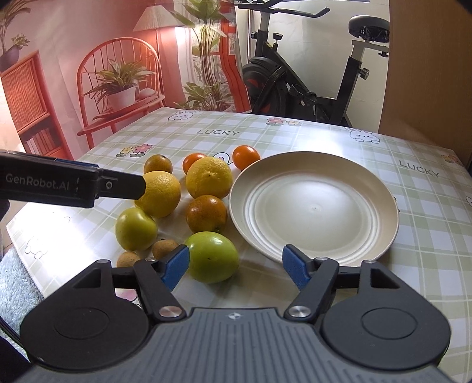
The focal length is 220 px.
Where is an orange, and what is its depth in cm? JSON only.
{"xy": [244, 154], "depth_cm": 30.7}
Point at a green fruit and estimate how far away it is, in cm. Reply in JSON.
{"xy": [214, 254], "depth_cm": 16.6}
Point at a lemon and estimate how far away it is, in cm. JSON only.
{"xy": [209, 176], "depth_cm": 23.4}
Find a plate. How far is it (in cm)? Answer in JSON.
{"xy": [323, 204], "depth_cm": 25.0}
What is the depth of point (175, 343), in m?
0.043
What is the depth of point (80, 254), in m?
0.220
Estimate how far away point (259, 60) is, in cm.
110.7
